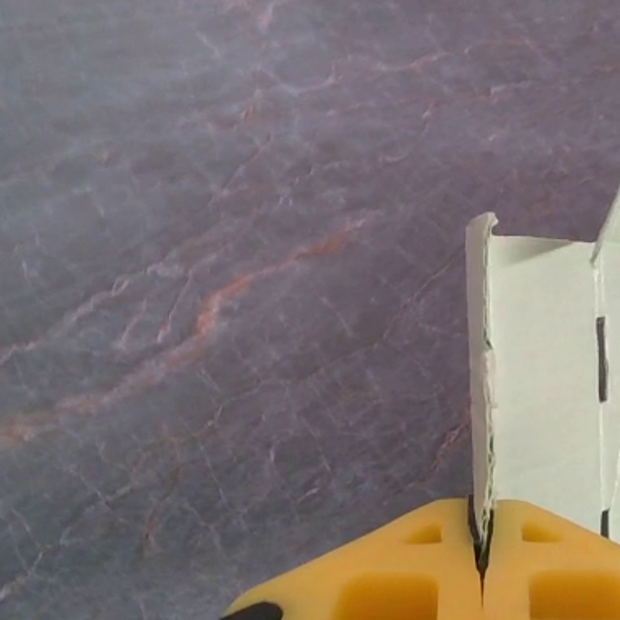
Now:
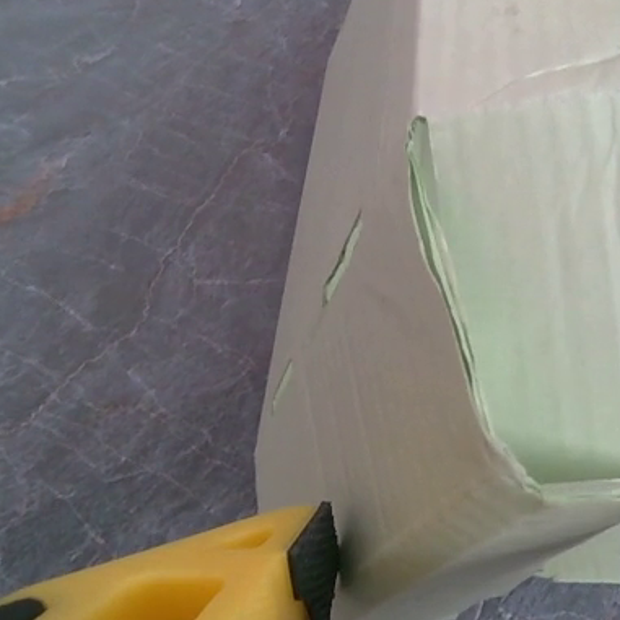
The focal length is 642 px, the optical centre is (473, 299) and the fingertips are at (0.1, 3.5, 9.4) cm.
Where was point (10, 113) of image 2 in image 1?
[336, 185]
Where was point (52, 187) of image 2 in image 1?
[350, 239]
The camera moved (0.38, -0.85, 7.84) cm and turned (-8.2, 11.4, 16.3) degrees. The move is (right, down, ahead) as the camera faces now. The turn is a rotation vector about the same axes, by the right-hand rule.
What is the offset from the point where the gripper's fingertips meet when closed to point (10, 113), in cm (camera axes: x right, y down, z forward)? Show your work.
In image 1: (336, 185)
Lens distortion: small
Without the rotation = (336, 185) rotated by (8.2, -11.4, -16.3) degrees = (145, 144)
Shift in x = 145 - 10 = 135 px
Pixels from centre = 145 - 473 = -328 px
Depth = (focal length · move right - pixels from centre · move ahead) / shift = (642 · 0.38 - (-328) · 7.84) / 135 = (243.96 - (-2571.52)) / 135 = 2815.48 / 135 = 20.9 cm
Right of the camera ≈ -15.3 cm
Down from the camera ≈ -6.1 cm
From the fingertips = (right, down, depth) - fingertips = (-15.3, -6.1, 20.9) - (0.1, 3.5, 9.4) = (-15.4, -9.6, 11.5) cm
Between the fingers? no
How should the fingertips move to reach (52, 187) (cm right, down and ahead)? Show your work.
In image 1: (350, 239)
Lens distortion: small
Without the rotation = (350, 239) rotated by (8.2, -11.4, -16.3) degrees = (181, 198)
Shift in x = 181 - 52 = 129 px
Pixels from centre = 181 - 473 = -292 px
Depth = (focal length · move right - pixels from centre · move ahead) / shift = (642 · 0.38 - (-292) · 7.84) / 129 = (243.96 - (-2289.28)) / 129 = 2533.24 / 129 = 19.6 cm
Right of the camera = (x - centre x) · depth / focal length = (52 - 473) · 19.6 / 642 = -12.9 cm
Down from the camera = (y - centre y) · depth / focal length = (187 - 299) · 19.6 / 642 = -3.4 cm
From the fingertips = (right, down, depth) - fingertips = (-12.9, -3.4, 19.6) - (0.1, 3.5, 9.4) = (-13.0, -6.9, 10.2) cm
Between the fingers? no
